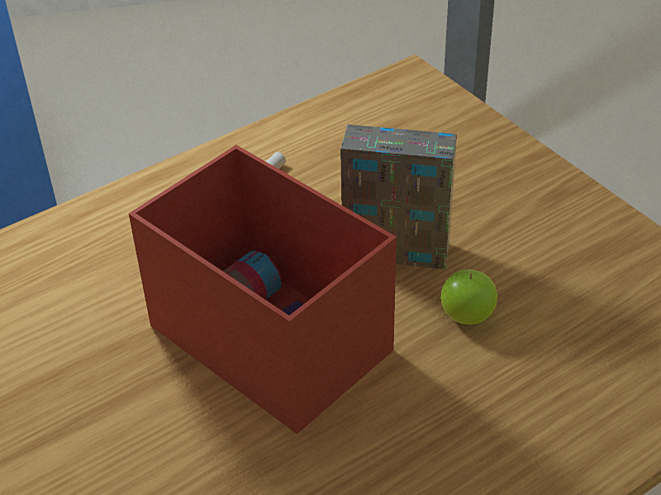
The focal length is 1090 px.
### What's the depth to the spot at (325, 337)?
4.6 ft

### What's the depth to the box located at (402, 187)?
5.2 ft

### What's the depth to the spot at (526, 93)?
11.5 ft

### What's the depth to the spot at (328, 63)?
12.0 ft

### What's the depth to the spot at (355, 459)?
4.7 ft

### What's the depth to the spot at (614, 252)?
5.6 ft

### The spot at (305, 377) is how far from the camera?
4.6 ft

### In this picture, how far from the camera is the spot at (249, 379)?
4.8 ft

